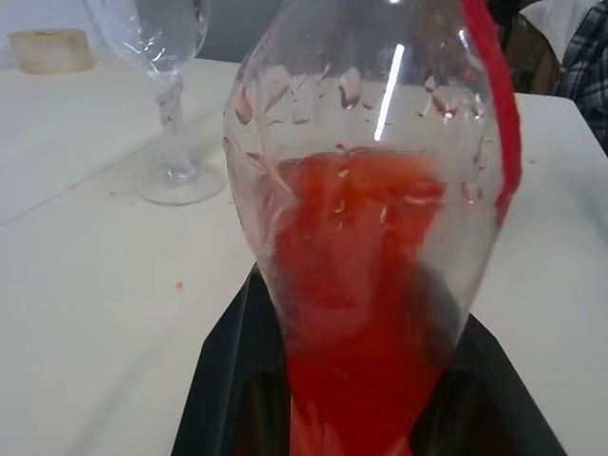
<question>Need depth of the point at (491,362) from the camera.</question>
<answer>65 mm</answer>
<question>Need depth of the point at (187,210) from the camera.</question>
<answer>282 mm</answer>
<question>Need depth of the point at (142,367) from the camera.</question>
<answer>172 mm</answer>
<question>Need depth of the point at (289,389) from the camera.</question>
<answer>64 mm</answer>
<question>Need depth of the point at (142,344) from the camera.</question>
<answer>182 mm</answer>
<question>Need depth of the point at (444,380) from the camera.</question>
<answer>64 mm</answer>
<question>How distant is the point at (187,210) from the point at (289,389)?</question>
<answer>238 mm</answer>
<question>Compute the depth of the point at (99,386) in camera coordinates.</question>
<answer>163 mm</answer>
